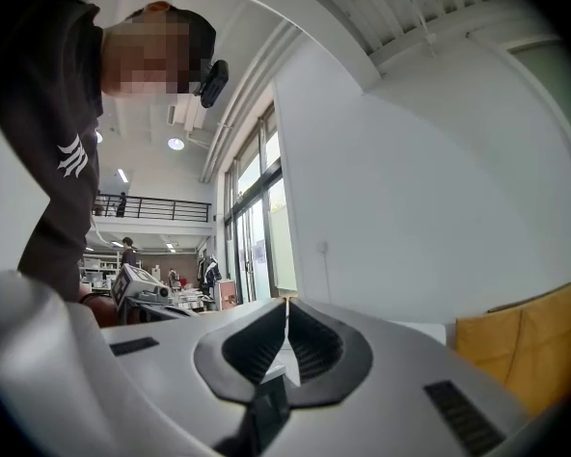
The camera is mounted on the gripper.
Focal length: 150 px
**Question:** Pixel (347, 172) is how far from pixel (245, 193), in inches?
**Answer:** Somewhere around 103.1 inches.

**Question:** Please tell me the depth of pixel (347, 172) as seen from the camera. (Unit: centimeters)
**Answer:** It's roughly 104.9 centimeters from the lens.

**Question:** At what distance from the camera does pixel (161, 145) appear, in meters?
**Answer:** Estimated at 4.042 meters.

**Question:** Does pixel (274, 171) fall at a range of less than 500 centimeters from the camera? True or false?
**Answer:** True

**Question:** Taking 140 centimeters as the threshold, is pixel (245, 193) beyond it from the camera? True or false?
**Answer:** True

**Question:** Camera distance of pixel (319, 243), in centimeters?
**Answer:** About 125.3 centimeters.

